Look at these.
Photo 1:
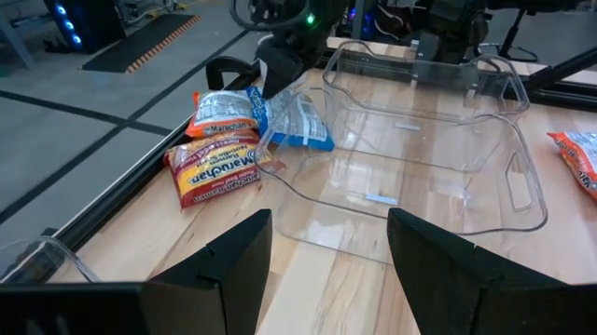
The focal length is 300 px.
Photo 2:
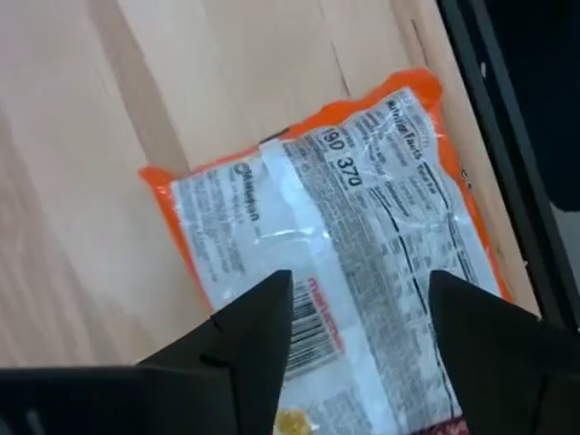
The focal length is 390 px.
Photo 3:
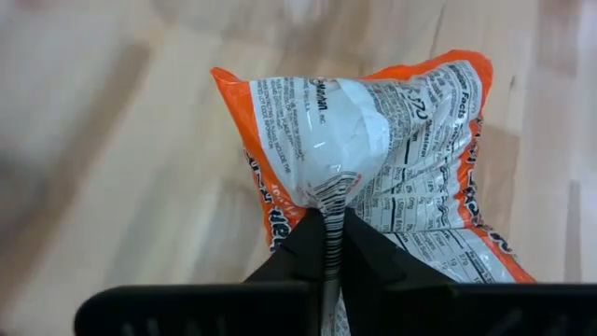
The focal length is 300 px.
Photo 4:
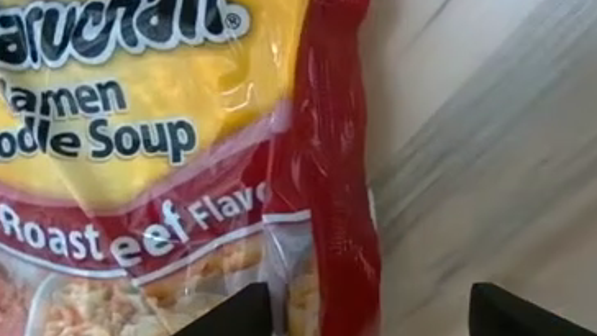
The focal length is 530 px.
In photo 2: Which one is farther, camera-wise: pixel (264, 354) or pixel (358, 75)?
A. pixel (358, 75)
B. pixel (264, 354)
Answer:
A
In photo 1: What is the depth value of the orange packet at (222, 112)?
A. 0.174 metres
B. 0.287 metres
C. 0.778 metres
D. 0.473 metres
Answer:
D
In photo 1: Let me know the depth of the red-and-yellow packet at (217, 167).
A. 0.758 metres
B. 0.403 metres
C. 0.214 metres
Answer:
B
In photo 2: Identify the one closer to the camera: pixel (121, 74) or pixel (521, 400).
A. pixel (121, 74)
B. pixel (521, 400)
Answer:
B
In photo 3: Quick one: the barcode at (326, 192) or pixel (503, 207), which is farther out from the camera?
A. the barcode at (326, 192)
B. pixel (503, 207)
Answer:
B
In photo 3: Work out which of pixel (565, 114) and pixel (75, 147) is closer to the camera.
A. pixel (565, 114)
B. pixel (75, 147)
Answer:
B
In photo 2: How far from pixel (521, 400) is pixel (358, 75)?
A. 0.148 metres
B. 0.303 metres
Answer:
A
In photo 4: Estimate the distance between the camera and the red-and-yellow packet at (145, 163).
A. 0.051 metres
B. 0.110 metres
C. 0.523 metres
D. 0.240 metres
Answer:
B
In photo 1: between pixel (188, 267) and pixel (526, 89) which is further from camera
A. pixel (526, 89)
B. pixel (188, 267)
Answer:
A
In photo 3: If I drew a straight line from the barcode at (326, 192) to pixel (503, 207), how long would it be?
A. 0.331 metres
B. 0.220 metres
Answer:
B
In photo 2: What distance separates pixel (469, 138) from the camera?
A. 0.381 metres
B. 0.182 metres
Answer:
B
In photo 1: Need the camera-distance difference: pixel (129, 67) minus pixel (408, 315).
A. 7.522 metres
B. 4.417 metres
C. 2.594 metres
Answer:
C
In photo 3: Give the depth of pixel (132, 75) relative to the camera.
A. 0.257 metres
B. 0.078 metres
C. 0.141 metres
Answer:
A
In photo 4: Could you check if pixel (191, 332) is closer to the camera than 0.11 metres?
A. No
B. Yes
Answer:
B
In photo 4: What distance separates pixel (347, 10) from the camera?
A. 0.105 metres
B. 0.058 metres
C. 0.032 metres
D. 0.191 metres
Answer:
A
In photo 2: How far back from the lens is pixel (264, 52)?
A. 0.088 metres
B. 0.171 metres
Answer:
B
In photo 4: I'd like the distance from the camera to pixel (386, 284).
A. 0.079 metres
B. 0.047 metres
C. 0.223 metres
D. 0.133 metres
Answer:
D
